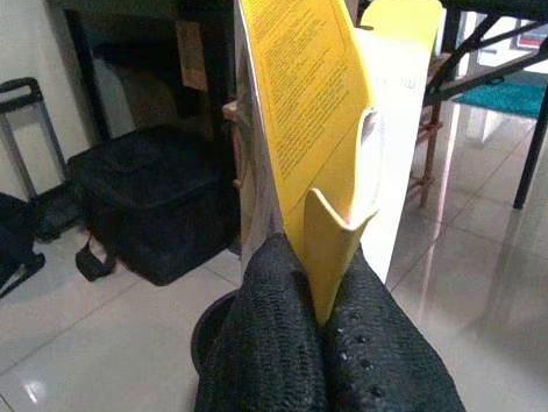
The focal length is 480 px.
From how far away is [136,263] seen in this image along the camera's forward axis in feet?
3.799

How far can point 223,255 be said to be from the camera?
48.03 inches

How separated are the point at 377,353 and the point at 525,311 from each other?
43.88 inches

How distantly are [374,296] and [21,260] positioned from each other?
1291 millimetres

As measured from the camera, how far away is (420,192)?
135.3 cm

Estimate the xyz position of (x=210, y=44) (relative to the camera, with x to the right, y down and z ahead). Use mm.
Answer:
(-133, -335, 978)

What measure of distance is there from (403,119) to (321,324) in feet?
0.366

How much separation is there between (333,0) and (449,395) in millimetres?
97

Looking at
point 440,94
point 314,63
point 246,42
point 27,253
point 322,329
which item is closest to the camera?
point 322,329

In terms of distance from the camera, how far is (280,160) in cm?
10.3

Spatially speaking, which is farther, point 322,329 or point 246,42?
point 246,42

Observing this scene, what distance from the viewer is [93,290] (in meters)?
1.138

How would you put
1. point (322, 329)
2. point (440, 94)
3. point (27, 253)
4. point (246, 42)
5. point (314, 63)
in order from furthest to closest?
1. point (27, 253)
2. point (440, 94)
3. point (246, 42)
4. point (314, 63)
5. point (322, 329)

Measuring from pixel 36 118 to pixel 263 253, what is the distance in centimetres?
146.4

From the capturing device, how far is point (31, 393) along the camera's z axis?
2.995 ft

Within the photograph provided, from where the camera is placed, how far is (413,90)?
173mm

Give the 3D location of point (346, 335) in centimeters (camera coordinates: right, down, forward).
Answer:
(1.0, 1.7, 6.2)

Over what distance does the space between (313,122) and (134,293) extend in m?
1.102

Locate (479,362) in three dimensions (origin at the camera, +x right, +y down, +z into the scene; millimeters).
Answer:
(406, 309, 920)

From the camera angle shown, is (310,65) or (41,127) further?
(41,127)

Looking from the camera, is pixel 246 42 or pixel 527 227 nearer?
pixel 246 42

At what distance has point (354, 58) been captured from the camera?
0.322ft

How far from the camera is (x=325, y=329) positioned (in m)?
0.065
